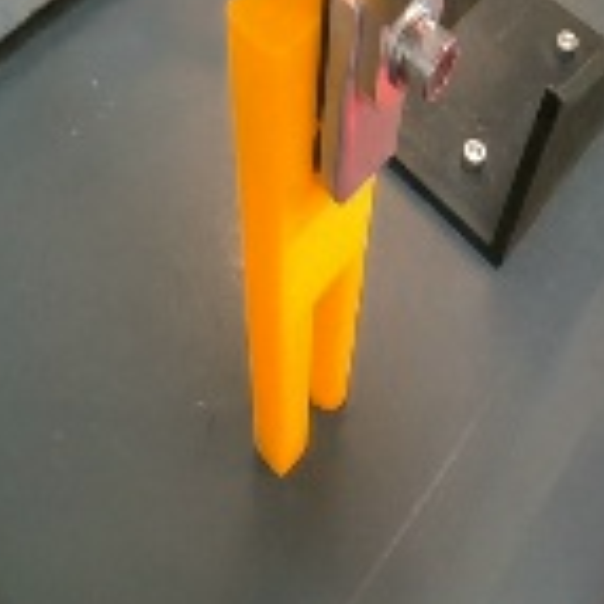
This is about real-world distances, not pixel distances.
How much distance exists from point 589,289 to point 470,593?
11.0 cm

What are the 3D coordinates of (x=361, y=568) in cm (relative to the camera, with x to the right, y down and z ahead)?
(2.0, 6.8, 22.9)

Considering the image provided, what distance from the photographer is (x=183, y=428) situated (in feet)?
0.805

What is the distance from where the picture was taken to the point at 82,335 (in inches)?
10.17

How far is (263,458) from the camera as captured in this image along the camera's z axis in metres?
0.239

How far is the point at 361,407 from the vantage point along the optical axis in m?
0.252

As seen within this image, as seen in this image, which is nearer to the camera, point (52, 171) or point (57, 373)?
point (57, 373)

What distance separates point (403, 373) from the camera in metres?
0.258

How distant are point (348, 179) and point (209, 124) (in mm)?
179

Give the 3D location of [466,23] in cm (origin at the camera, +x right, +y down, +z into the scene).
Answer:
(8.1, -10.4, 32.5)

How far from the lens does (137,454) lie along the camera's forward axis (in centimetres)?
24.1

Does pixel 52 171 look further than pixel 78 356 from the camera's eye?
Yes

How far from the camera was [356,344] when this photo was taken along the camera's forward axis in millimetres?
262

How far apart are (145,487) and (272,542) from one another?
0.047m

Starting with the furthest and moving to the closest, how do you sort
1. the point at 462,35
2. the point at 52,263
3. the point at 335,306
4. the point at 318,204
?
the point at 462,35
the point at 52,263
the point at 335,306
the point at 318,204

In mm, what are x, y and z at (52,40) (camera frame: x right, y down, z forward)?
(-125, -98, 321)

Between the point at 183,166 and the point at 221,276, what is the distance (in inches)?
1.88

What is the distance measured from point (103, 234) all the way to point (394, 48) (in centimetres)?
19.4

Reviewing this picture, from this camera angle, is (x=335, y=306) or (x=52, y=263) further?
(x=52, y=263)

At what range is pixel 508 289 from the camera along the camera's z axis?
0.902 ft

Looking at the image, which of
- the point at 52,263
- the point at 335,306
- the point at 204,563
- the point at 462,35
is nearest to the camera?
the point at 335,306

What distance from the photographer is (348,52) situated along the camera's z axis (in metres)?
0.117

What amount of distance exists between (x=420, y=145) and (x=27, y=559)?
200 mm
